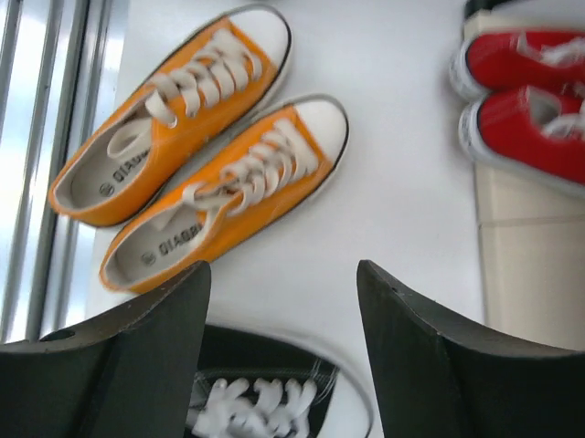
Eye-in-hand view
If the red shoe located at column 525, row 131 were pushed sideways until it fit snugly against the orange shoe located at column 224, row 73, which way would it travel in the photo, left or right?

left

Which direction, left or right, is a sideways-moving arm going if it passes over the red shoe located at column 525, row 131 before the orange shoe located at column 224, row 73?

left

